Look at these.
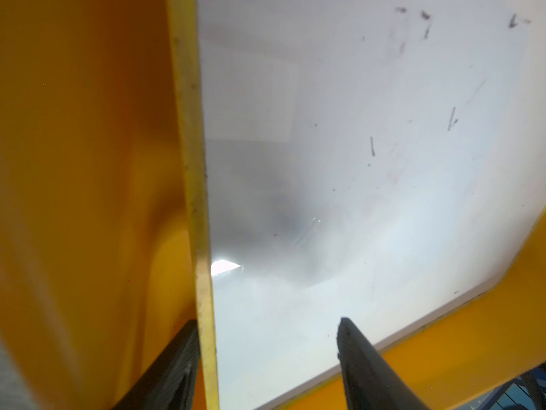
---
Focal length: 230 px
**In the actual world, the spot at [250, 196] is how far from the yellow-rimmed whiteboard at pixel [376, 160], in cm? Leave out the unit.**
5.3

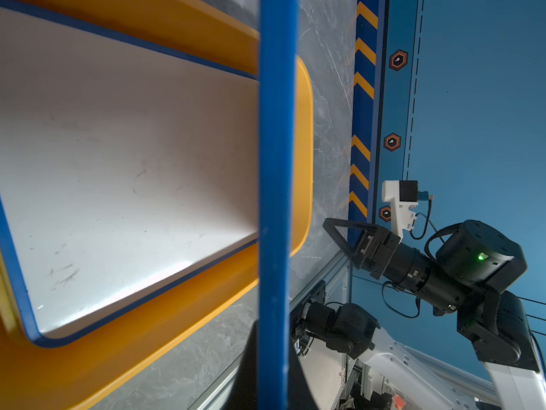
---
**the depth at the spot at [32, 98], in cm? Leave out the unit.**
15.4

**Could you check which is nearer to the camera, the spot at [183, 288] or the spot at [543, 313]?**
spot at [183, 288]

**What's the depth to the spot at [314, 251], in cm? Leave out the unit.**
55.3

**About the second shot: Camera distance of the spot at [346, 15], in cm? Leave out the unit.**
53.7

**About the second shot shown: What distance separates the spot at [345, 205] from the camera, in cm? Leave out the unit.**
69.4

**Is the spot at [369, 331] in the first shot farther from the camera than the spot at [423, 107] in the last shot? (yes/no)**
No

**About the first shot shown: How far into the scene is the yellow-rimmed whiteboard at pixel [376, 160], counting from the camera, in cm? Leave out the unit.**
9.4

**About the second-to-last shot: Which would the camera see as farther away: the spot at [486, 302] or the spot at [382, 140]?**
spot at [486, 302]

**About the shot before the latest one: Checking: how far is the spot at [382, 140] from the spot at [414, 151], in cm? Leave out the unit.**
2.0

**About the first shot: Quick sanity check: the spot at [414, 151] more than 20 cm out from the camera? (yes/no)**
No

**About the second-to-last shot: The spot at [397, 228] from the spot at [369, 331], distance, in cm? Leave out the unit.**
9.2

